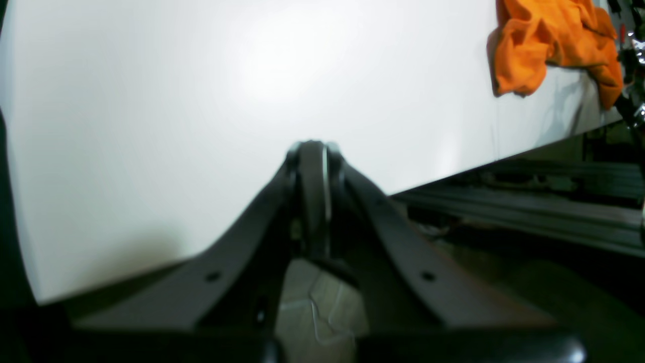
I want to know how far the spot at pixel (135,35) is from the orange cloth seen at (549,46). (Unit: centimetres) Tell me briefly.
61 centimeters
which of the spot at pixel (543,23) and the spot at pixel (385,238) does the camera see from farther away
Answer in a sentence.
The spot at pixel (543,23) is farther.
Determine whether the spot at pixel (260,178) is located at a distance greater than 10 centimeters from the camera. Reply YES or NO.
YES
Which of the orange cloth seen at (549,46) or the spot at pixel (135,35) is the shorter distance from the camera? Answer in a sentence.
The spot at pixel (135,35) is closest.
Roughly how far is the spot at pixel (217,162) from the spot at pixel (385,238) in the actual scene, in centimetres? Answer in a sentence.
That's roughly 16 centimeters.
is the spot at pixel (217,162) behind the spot at pixel (476,62) depth-wise
Reply YES or NO.
NO
I want to know how far the spot at pixel (260,178) is from the spot at pixel (543,23). (Unit: centimetres) Tell me briefly.
Close to 54 centimeters.
is the spot at pixel (393,29) closer than 12 centimeters to the camera
Reply YES or NO.
NO
